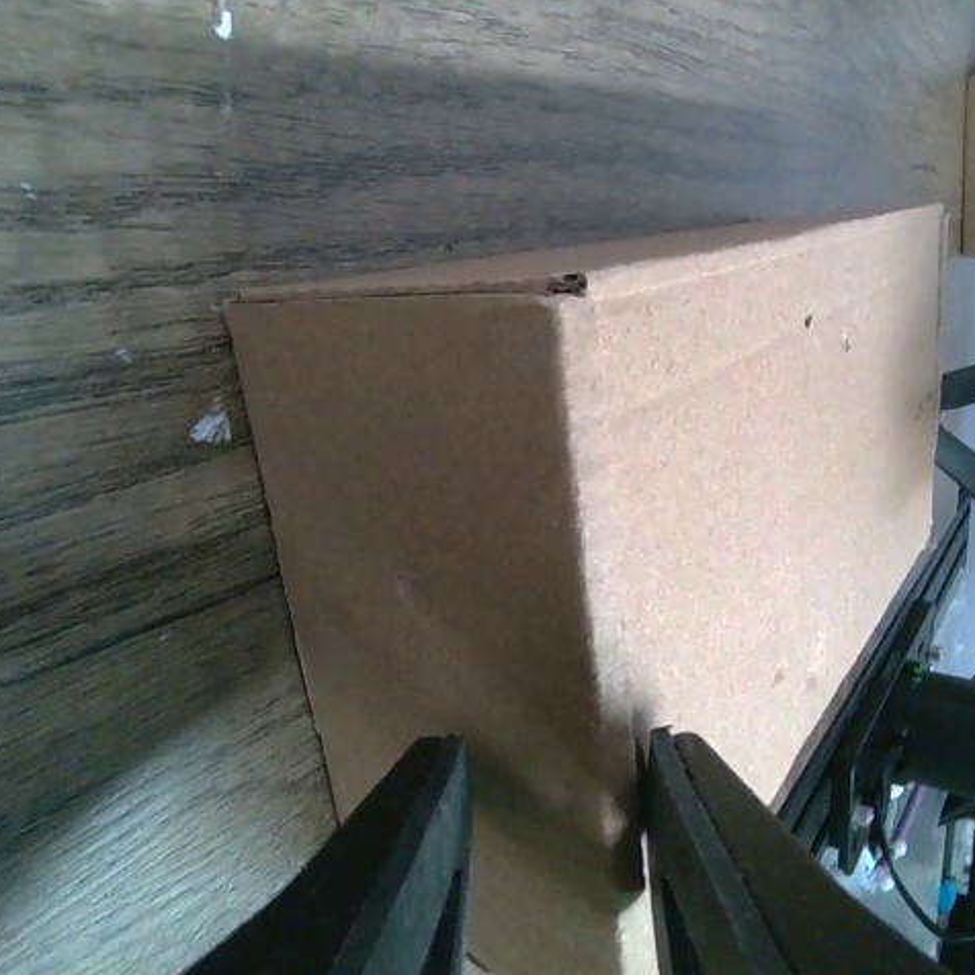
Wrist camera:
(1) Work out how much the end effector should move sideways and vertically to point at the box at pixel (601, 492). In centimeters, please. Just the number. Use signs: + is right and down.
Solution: (0.4, -3.9)
